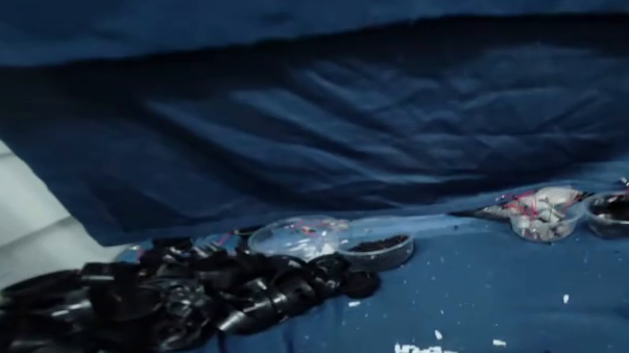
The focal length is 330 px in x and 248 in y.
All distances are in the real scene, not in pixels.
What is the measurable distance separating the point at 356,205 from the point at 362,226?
0.221ft

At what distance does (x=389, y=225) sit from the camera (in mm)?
655

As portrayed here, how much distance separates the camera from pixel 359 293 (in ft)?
1.50

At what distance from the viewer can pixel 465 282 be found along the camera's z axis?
0.41 m

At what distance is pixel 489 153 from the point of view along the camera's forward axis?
20.69 inches

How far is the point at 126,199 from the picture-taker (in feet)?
2.12

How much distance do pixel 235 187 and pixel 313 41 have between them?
1.002 feet

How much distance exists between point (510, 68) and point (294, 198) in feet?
1.43

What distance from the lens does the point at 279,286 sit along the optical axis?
0.46m

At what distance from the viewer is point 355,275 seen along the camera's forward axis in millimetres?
487

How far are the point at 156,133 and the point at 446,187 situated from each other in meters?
0.42

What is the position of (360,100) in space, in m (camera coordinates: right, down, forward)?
(0.065, -0.141, 0.513)

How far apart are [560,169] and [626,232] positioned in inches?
8.07

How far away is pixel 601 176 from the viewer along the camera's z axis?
0.50 m

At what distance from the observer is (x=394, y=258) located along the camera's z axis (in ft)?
1.70

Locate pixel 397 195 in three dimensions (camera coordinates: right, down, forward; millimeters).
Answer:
(139, 42, 605)

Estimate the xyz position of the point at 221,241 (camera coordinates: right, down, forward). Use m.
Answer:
(-0.160, 0.163, 0.714)

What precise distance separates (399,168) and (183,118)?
11.41 inches
